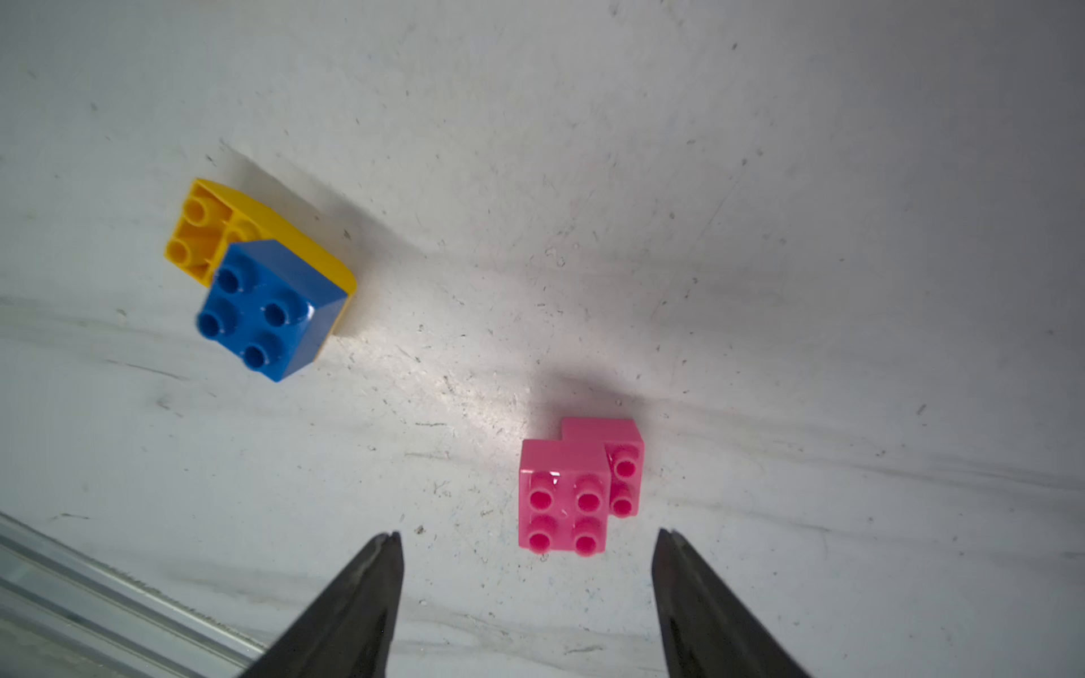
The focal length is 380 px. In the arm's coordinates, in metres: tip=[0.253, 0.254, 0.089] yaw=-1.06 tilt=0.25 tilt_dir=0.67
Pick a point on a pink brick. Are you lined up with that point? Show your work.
Pink brick: at (563, 467)
Where the gripper would land: (533, 473)
Offset right in the image ≈ 0.010 m
Offset up in the image ≈ 0.001 m
Image right, in the arm's axes = (cos(yaw), sin(yaw)) = (cos(-1.06), sin(-1.06)) = (0.489, -0.872)
Image up, in the arm's axes = (-sin(yaw), cos(yaw)) = (0.872, 0.489)
Move = offset right × image right + offset up × image up = 0.010 × (0.489, -0.872) + 0.001 × (0.872, 0.489) = (0.006, -0.008) m
Goal = tip + move = (0.253, 0.254) + (0.006, -0.008) = (0.259, 0.246) m
Distance to move = √(0.006² + (-0.008)²) = 0.010 m
Lined up (within 0.02 m)? 0.010 < 0.02, so yes
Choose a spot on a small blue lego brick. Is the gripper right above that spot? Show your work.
Small blue lego brick: at (273, 307)
Where the gripper would land: (533, 473)
Offset right in the image ≈ -0.082 m
Offset up in the image ≈ 0.053 m
Image right, in the arm's axes = (cos(yaw), sin(yaw)) = (cos(-1.06), sin(-1.06)) = (0.489, -0.872)
Image up, in the arm's axes = (-sin(yaw), cos(yaw)) = (0.872, 0.489)
Move = offset right × image right + offset up × image up = -0.082 × (0.489, -0.872) + 0.053 × (0.872, 0.489) = (0.006, 0.097) m
Goal = tip + move = (0.253, 0.254) + (0.006, 0.097) = (0.259, 0.351) m
Distance to move = √(0.006² + 0.097²) = 0.097 m
Lined up (within 0.02 m)? 0.097 ≥ 0.02, so no
